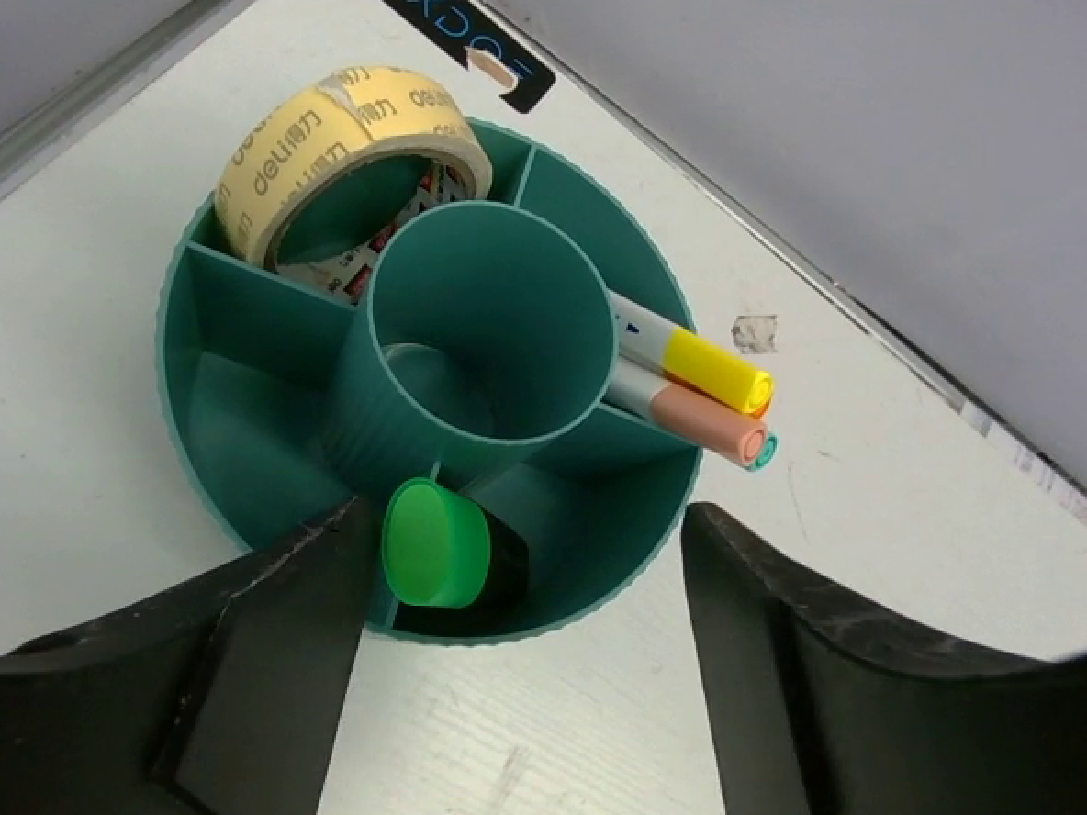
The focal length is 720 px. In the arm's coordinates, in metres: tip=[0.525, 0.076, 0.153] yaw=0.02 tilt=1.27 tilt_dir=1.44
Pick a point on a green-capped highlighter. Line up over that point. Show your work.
Green-capped highlighter: pixel (452, 557)
Spot straight below the gripper: (493, 534)
Error right in the picture ~ -0.013 m
Error up in the picture ~ -0.007 m
Picture right, in the arm's axes = (cos(yaw), sin(yaw)) = (cos(0.02), sin(0.02)) = (1.000, 0.020)
Picture up, in the arm's axes = (-sin(yaw), cos(yaw)) = (-0.020, 1.000)
Move = error right * picture right + error up * picture up = -0.013 * (1.000, 0.020) + (-0.007) * (-0.020, 1.000) = (-0.013, -0.007) m
Target = tip + move = (0.525, 0.076) + (-0.013, -0.007) = (0.512, 0.069) m
Distance to move = sqrt((-0.013)**2 + (-0.007)**2) = 0.015 m
Lined up already (within 0.02 m)? 0.015 < 0.02, so yes
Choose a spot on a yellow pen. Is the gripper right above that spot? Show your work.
Yellow pen: pixel (689, 360)
Spot straight below the gripper: (493, 534)
Error right in the picture ~ 0.051 m
Error up in the picture ~ 0.052 m
Picture right, in the arm's axes = (cos(yaw), sin(yaw)) = (cos(0.02), sin(0.02)) = (1.000, 0.020)
Picture up, in the arm's axes = (-sin(yaw), cos(yaw)) = (-0.020, 1.000)
Move = error right * picture right + error up * picture up = 0.051 * (1.000, 0.020) + 0.052 * (-0.020, 1.000) = (0.050, 0.053) m
Target = tip + move = (0.525, 0.076) + (0.050, 0.053) = (0.575, 0.129) m
Distance to move = sqrt(0.050**2 + 0.053**2) = 0.073 m
Lined up (within 0.02 m)? 0.073 >= 0.02, so no
